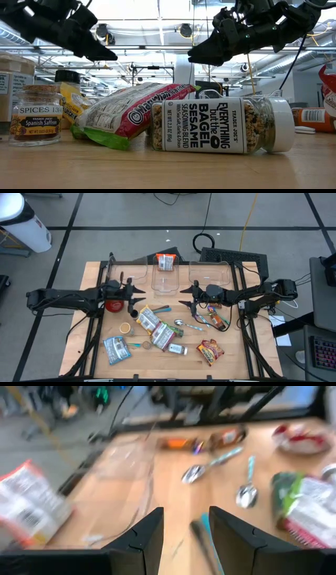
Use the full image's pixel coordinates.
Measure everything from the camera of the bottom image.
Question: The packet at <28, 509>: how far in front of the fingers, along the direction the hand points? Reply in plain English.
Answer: The forward offset of the packet at <28, 509> from the gripper's fingertips along the gripper's axis is 0.142 m.

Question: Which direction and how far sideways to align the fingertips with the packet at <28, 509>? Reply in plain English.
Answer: In the left-right direction, the packet at <28, 509> is displaced from the claw by 0.237 m left.

